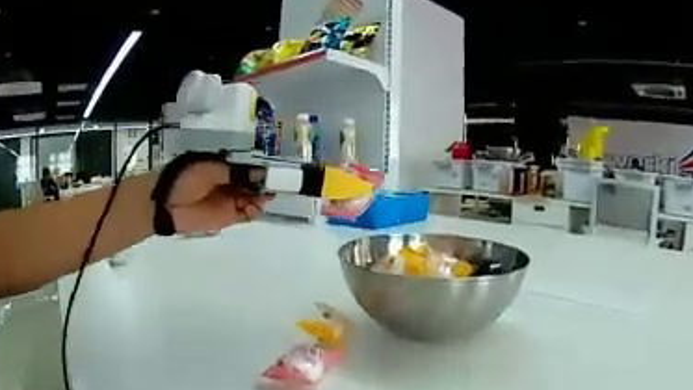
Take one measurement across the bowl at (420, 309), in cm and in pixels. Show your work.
Real size ≈ 15.7 cm
Edges: (350, 287), (519, 287)
Size in pixels = 519 - 350 = 169 px
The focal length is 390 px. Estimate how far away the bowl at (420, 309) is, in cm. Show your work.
Depth = focal length · real size / size in pixels = 390 · 15.7 / 169 = 36.2 cm
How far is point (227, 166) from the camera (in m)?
0.32
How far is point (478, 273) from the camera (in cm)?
42.8
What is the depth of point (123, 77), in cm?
471.7
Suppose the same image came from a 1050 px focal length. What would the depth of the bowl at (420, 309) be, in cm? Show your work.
Depth = focal length · real size / size in pixels = 1050 · 15.7 / 169 = 97.5 cm
